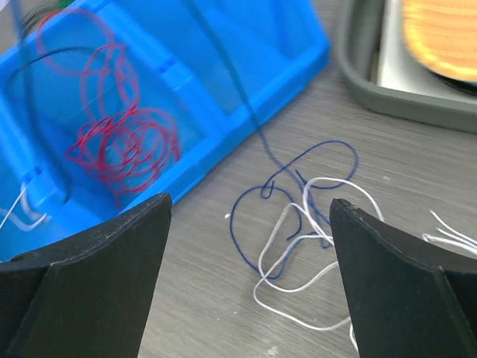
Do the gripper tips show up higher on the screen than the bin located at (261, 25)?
No.

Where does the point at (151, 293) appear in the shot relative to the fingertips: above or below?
The point at (151, 293) appears below the fingertips in the shot.

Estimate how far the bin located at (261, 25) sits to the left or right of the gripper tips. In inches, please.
It's 0.4in right.

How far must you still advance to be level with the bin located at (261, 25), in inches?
Around 12.4in forward.

